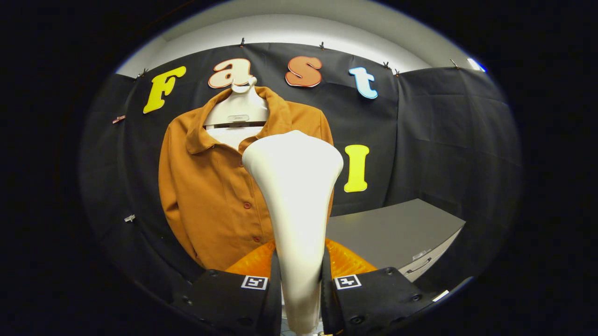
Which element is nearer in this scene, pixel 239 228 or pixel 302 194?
pixel 302 194

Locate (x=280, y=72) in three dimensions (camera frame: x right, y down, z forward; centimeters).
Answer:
(-11.6, -62.1, 63.4)

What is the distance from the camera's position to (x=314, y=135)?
0.33 metres

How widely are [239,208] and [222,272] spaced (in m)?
0.24

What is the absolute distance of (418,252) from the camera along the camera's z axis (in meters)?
0.26

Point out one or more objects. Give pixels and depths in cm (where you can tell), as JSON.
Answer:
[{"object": "grey cabinet", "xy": [397, 231], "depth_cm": 37.1}, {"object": "white garment steamer", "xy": [295, 205], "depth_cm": 10.1}, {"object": "white hanger", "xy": [237, 110]}, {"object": "orange-brown button shirt", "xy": [210, 186], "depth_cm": 27.7}]

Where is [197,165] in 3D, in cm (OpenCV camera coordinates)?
(-22.1, -2.2, 26.8)

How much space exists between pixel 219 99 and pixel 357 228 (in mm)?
545

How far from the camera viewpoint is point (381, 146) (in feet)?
2.98

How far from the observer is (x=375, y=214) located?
0.48 metres

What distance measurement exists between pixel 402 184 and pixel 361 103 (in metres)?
0.71

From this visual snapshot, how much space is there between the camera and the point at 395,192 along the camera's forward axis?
100.2 centimetres

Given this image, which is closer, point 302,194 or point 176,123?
point 302,194

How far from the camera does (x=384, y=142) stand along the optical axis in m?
0.91

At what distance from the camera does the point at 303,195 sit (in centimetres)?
10.3

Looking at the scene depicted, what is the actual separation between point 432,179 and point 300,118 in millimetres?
976

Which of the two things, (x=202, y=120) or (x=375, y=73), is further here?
(x=375, y=73)

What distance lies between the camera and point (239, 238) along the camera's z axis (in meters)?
0.30
